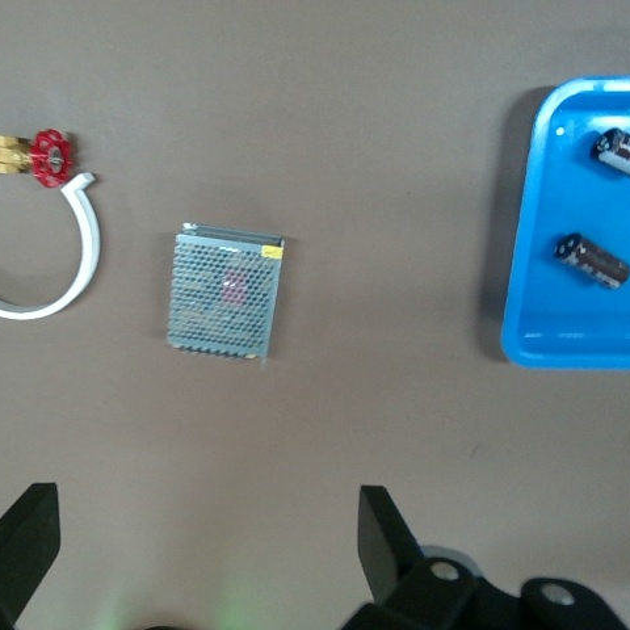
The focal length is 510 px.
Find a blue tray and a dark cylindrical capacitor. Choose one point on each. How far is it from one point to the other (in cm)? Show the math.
Blue tray: pixel (565, 320), depth ≈ 51.4 cm
Dark cylindrical capacitor: pixel (575, 250), depth ≈ 46.7 cm
Difference in the image plane ≈ 6.9 cm
Depth difference = 51.4 - 46.7 = 4.7 cm
Distance = √(difference in the image plane² + depth difference²) = √(6.9² + 4.7²) = 8.3 cm
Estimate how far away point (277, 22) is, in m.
0.45
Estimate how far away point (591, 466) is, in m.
0.56
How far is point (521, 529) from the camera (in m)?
0.59
